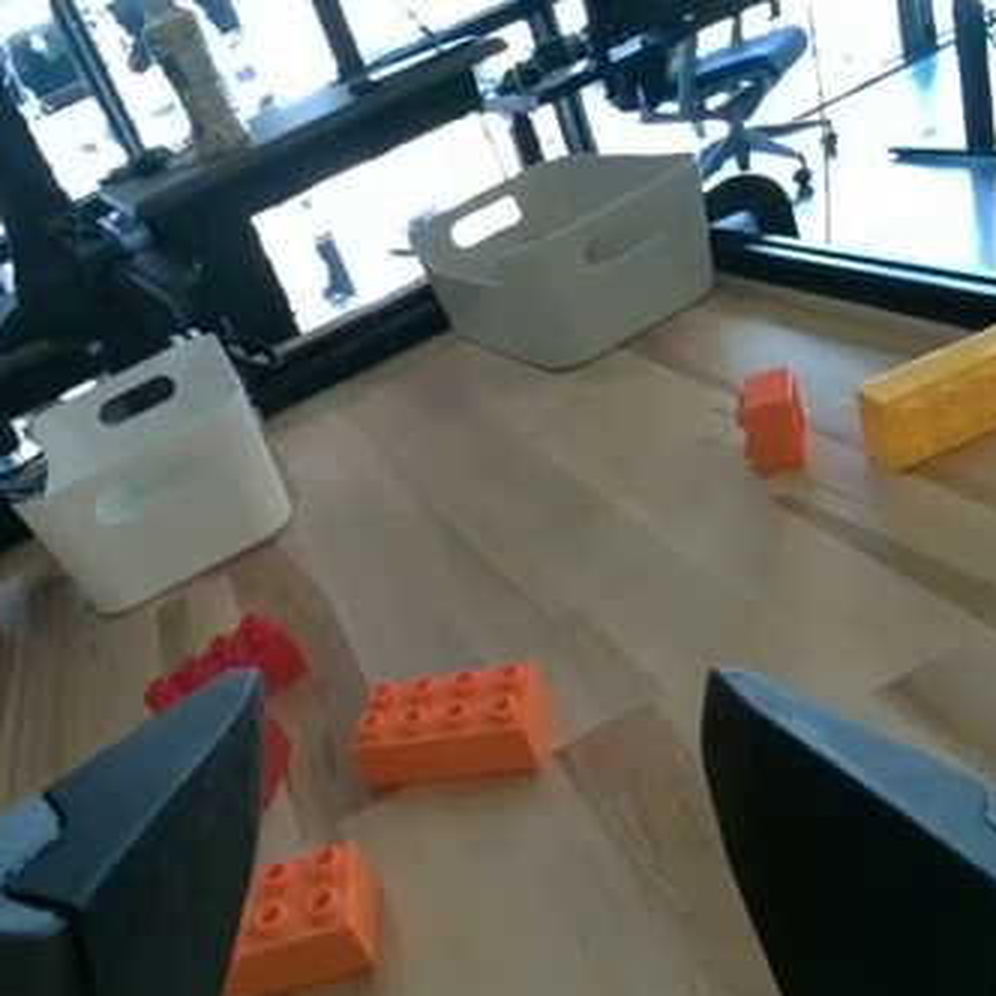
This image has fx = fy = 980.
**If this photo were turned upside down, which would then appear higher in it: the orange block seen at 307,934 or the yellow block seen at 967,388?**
the orange block

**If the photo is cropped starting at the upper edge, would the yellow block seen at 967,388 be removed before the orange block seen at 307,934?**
yes

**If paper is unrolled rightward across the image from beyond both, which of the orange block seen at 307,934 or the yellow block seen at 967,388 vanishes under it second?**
the yellow block

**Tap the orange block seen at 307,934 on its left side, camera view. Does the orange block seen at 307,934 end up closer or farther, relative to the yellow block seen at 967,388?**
closer

